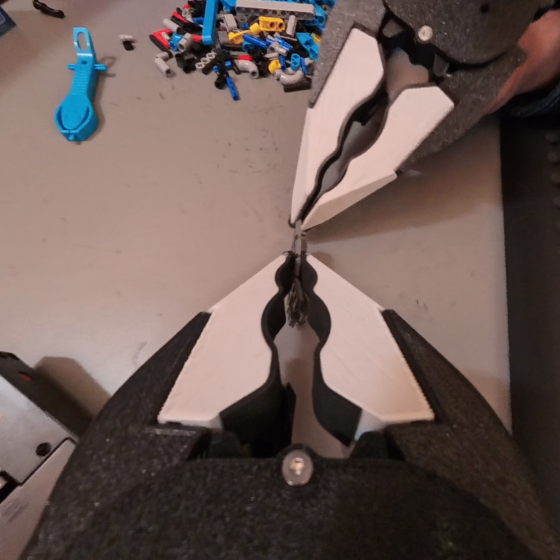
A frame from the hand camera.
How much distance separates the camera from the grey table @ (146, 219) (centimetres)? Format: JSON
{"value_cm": 19.9}
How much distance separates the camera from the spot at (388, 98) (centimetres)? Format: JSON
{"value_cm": 17.0}
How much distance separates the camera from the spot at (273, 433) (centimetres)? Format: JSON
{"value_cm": 14.9}
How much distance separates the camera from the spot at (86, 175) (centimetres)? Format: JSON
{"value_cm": 21.2}
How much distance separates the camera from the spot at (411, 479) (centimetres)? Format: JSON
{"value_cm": 4.8}
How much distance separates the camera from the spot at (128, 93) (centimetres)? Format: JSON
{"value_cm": 24.5}
